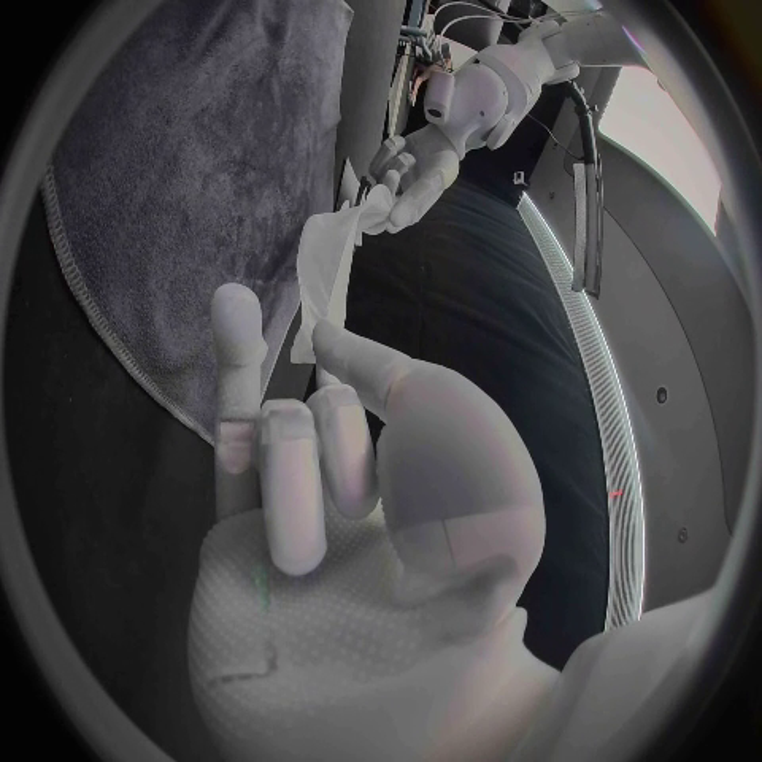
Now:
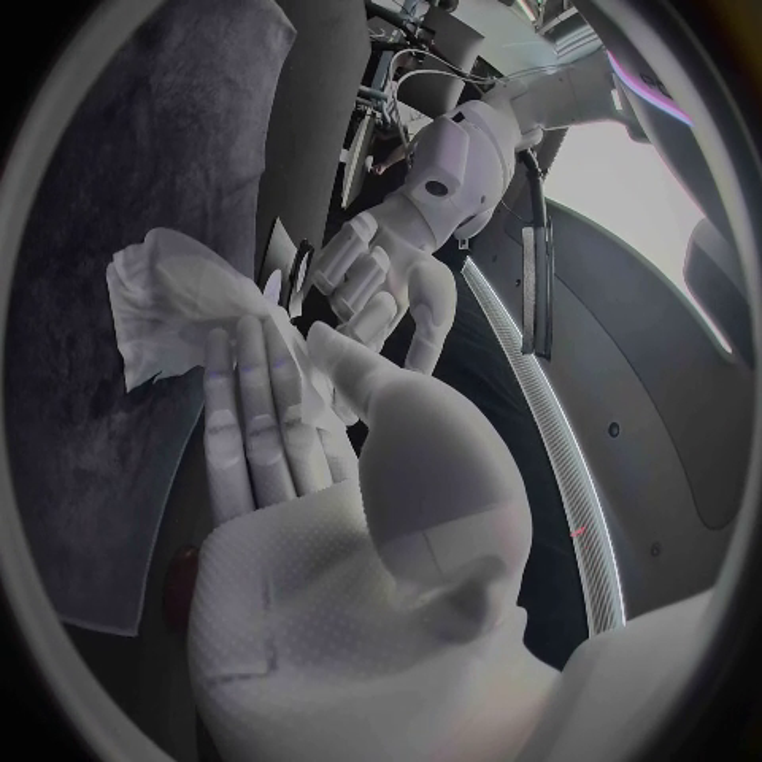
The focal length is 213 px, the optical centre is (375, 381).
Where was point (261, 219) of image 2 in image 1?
[337, 157]
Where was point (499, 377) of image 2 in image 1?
[552, 318]
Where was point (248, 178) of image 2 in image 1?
[330, 127]
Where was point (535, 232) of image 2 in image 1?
[586, 169]
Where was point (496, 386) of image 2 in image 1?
[548, 327]
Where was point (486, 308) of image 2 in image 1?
[542, 247]
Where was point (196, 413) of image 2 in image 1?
[296, 302]
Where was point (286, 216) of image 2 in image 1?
[352, 155]
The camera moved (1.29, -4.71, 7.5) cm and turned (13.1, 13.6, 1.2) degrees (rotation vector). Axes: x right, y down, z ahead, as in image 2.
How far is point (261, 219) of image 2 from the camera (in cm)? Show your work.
Match in image 1: (337, 157)
Lens distortion: too large to triangulate
Estimated depth: about 21.1 cm
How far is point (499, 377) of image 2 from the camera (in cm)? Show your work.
Match in image 1: (552, 318)
Lens distortion: too large to triangulate
Estimated depth: about 151.1 cm
